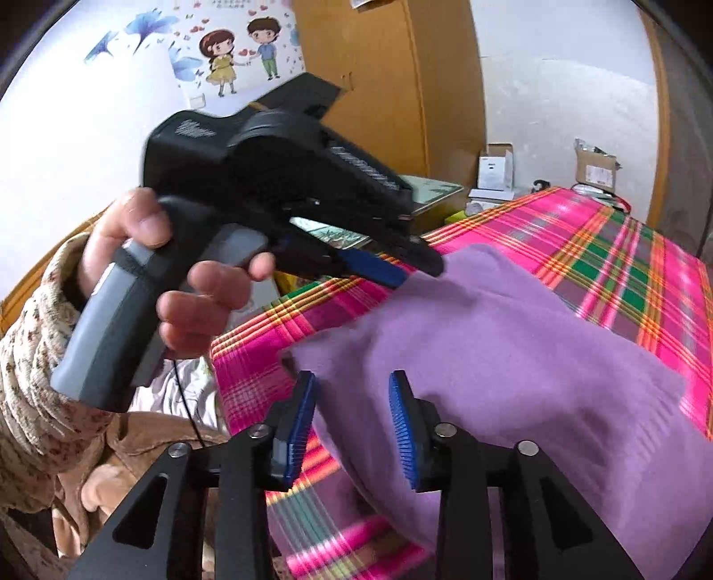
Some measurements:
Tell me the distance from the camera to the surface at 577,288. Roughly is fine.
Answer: 216 mm
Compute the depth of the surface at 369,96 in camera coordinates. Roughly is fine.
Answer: 972 mm
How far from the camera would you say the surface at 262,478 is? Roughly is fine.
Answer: 63 mm
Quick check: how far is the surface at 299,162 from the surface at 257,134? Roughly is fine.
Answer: 17 mm
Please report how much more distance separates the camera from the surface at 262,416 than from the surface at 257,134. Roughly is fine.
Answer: 104 mm
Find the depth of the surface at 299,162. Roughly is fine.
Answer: 78 mm
